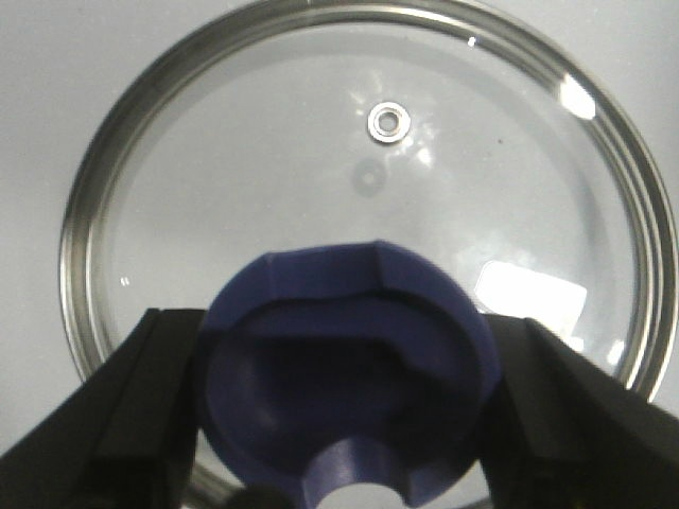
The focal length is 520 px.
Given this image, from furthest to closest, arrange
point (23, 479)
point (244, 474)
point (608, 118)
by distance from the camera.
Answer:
point (608, 118) → point (244, 474) → point (23, 479)

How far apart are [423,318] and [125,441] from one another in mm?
47

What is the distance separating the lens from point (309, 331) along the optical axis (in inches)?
3.33

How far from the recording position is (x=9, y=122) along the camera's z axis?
159mm

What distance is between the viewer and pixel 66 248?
0.156m

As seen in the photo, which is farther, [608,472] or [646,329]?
[646,329]

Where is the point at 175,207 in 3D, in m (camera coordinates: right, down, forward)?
(-0.051, -0.007, 0.162)

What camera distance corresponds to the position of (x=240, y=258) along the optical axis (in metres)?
0.166

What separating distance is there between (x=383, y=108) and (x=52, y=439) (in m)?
0.117

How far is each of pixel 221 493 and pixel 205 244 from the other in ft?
0.243

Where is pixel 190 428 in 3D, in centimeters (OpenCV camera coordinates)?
(-2.6, 3.4, 9.0)

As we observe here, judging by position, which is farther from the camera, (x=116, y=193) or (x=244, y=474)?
(x=116, y=193)

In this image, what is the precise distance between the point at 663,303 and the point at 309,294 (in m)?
0.130

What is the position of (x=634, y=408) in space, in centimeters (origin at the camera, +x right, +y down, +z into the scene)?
(4.3, 2.6, 7.6)

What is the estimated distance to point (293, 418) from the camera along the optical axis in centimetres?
8.9

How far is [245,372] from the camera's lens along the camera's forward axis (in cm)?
8.7

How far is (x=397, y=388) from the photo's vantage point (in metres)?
0.087

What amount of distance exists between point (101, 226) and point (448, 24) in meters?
0.118

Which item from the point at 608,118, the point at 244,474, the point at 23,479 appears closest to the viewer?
the point at 23,479

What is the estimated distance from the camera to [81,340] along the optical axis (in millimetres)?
158

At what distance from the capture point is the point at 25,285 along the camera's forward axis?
0.170m

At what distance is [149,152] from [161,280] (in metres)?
0.041

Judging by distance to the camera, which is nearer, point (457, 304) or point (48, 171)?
point (457, 304)
